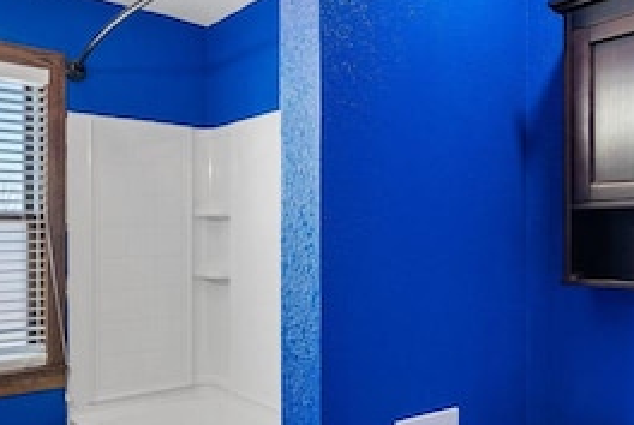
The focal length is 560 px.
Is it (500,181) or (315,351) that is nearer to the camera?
(315,351)

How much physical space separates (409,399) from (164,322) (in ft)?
5.71

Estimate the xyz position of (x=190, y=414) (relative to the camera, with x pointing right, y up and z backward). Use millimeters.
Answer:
(-673, -1044, -2772)

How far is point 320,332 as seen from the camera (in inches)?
48.5

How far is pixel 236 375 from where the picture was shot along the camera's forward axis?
2.85 m

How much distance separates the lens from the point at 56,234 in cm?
243

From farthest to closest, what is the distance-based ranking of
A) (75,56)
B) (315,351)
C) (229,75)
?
1. (229,75)
2. (75,56)
3. (315,351)

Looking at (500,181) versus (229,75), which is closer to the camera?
(500,181)

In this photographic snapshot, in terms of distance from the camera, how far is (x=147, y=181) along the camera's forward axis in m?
2.81

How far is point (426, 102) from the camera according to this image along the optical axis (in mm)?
1520

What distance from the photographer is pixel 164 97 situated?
293cm

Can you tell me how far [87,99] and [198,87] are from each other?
2.31 feet

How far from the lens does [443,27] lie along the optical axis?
1.58 m

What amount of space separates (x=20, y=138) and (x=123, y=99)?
57cm

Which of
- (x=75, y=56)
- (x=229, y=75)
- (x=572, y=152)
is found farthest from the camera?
(x=229, y=75)

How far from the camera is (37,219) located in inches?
95.1

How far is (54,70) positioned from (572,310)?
87.9 inches

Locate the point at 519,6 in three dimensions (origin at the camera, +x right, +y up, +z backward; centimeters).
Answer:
(54, 59, -188)

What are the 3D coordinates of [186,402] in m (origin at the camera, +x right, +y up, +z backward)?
(-0.70, -0.99, -2.79)

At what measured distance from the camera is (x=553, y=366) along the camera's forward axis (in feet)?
5.97

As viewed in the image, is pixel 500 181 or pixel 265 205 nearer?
pixel 500 181

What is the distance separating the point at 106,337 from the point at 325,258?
1.79 m

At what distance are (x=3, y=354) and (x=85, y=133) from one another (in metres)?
1.11
